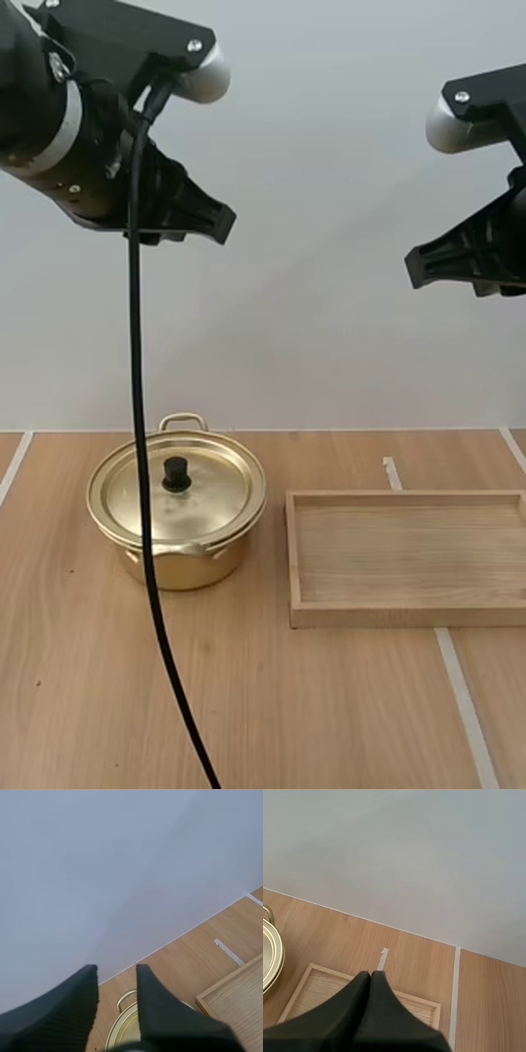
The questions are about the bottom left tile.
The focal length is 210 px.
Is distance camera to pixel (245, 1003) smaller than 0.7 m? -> Yes
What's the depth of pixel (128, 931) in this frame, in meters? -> Depth: 0.428 m.
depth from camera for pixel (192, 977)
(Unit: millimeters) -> It's 454 mm away.
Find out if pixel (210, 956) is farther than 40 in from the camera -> No
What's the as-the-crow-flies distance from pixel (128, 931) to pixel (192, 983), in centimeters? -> approx 17.6 cm
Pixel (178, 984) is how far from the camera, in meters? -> Roughly 0.452 m.
